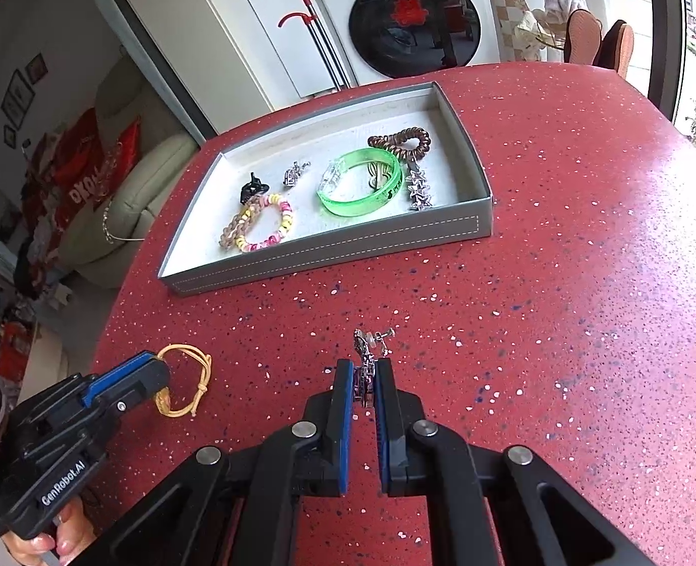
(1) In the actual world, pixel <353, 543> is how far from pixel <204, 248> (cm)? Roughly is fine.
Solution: Approximately 31 centimetres
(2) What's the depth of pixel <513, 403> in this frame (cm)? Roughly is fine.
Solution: Approximately 14 centimetres
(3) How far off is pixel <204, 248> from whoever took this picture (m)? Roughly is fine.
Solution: Approximately 0.31 metres
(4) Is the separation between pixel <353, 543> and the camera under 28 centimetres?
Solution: Yes
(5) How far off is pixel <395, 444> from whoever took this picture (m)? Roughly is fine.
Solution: Approximately 0.07 metres
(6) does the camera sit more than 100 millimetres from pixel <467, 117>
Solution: Yes
